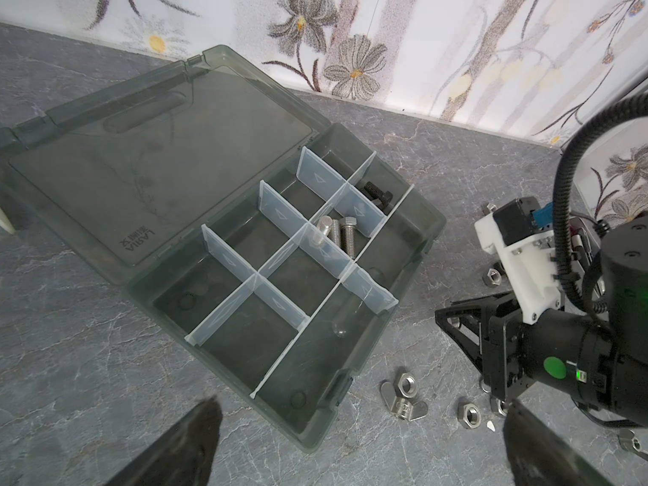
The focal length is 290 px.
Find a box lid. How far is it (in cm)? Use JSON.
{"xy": [129, 163], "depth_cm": 30.6}
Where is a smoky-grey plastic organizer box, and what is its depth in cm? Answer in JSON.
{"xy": [186, 172], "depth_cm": 32.6}
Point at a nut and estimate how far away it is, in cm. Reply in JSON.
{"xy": [469, 415], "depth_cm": 34.1}
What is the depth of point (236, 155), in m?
0.359
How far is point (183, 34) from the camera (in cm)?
39.3
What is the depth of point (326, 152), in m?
0.409
